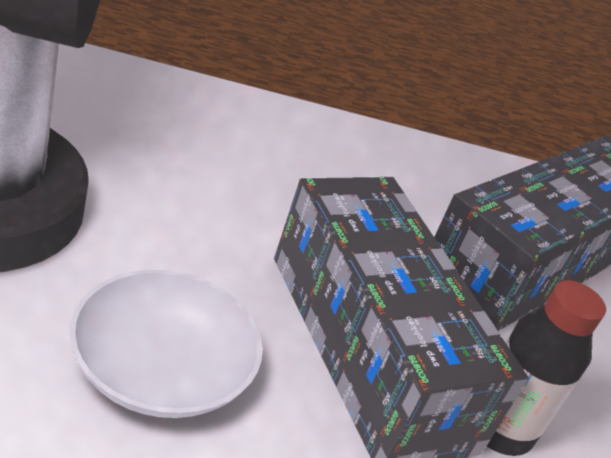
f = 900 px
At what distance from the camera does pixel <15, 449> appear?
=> I'd say 45.1cm.
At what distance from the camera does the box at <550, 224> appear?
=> I'd say 60.1cm.
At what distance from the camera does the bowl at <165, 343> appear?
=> I'd say 52.5cm.
